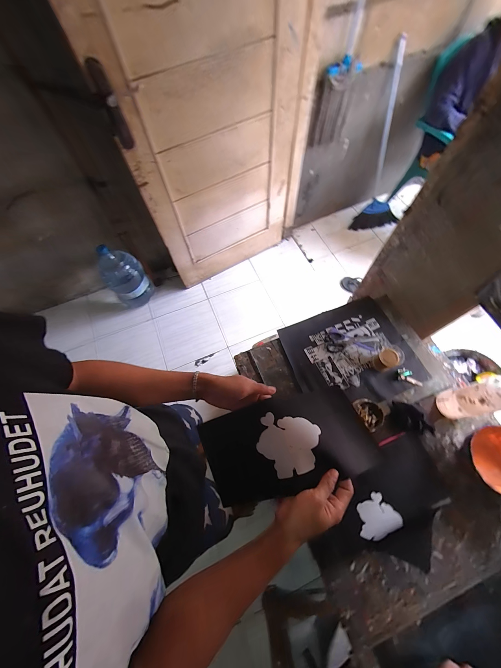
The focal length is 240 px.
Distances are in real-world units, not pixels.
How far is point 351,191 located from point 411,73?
632mm

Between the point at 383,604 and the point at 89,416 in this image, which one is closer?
the point at 89,416

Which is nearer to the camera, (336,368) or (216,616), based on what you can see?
(216,616)

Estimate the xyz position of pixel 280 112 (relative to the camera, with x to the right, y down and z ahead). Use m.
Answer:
(0.128, -0.955, 1.053)

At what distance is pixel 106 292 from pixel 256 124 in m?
1.355

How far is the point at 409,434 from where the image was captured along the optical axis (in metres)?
0.721

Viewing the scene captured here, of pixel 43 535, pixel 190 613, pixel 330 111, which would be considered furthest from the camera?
pixel 330 111

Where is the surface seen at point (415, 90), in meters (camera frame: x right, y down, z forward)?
(0.879, -1.301, 1.305)

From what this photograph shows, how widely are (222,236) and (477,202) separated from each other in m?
1.174

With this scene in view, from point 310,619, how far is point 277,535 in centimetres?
112.5

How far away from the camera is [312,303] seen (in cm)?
178.6

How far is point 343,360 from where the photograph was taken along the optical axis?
851mm

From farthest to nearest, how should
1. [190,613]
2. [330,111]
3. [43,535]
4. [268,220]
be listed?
1. [268,220]
2. [330,111]
3. [190,613]
4. [43,535]

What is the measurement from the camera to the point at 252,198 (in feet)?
4.592

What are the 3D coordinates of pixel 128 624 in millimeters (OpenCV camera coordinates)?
(-111, 263, 222)

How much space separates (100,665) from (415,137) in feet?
7.286

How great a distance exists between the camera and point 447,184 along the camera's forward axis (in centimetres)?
65.2

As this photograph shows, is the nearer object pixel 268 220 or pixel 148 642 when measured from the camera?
pixel 148 642

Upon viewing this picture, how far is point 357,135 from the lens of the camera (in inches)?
56.82

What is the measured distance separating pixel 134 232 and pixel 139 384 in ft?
3.761

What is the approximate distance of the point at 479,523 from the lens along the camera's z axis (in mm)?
670

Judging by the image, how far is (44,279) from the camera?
146.3 cm

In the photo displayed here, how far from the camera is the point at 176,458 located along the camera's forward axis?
490 millimetres
